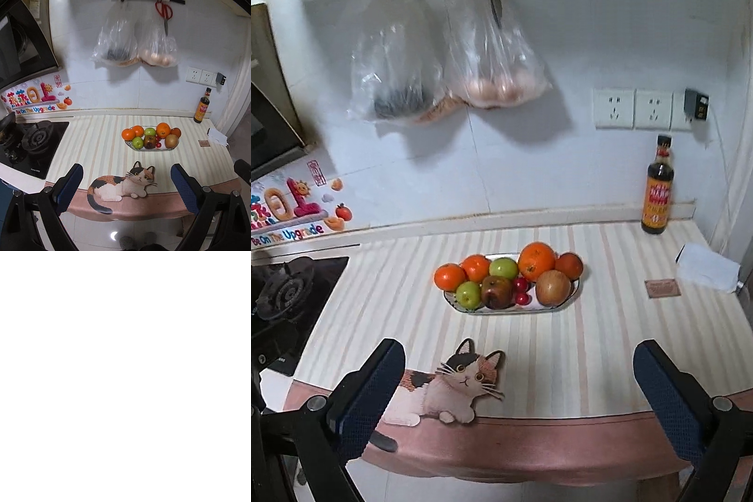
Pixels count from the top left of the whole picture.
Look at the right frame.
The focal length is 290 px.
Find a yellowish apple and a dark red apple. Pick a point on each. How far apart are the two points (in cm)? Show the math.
Yellowish apple: pixel (553, 288), depth ≈ 50.0 cm
Dark red apple: pixel (497, 292), depth ≈ 51.9 cm
Gap in the image plane ≈ 9.9 cm
Depth gap = 51.9 - 50.0 = 1.9 cm
Straight-line distance = sqrt(gap in the image plane^2 + depth gap^2) = sqrt(9.9^2 + 1.9^2) = 10.1 cm
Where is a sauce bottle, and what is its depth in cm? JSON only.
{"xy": [659, 189], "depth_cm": 57.6}
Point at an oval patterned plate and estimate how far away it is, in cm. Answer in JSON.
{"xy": [482, 311], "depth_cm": 55.2}
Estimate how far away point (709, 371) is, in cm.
39.7
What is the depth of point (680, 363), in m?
0.42
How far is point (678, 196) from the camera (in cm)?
66.4
